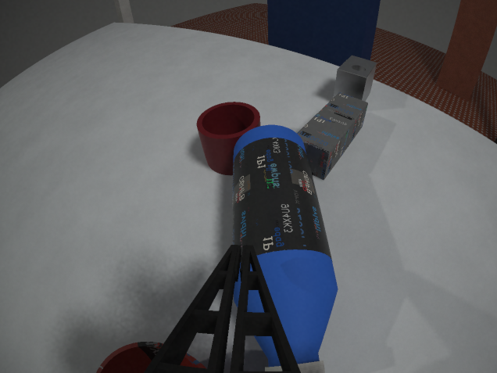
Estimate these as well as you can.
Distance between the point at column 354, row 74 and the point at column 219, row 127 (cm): 16.3
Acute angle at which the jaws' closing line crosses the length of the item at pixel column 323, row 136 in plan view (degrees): 54
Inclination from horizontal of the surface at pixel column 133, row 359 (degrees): 62
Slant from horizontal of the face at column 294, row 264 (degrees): 7
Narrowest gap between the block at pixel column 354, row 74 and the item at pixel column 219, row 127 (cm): 12.1
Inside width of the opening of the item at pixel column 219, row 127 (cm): 4.6
